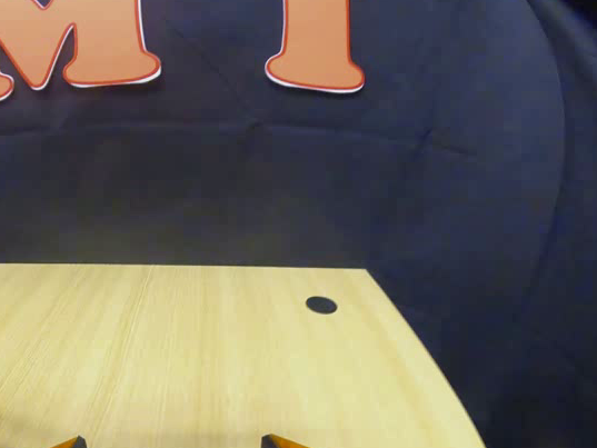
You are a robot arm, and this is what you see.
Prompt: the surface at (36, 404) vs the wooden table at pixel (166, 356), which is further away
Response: I think the wooden table at pixel (166, 356).

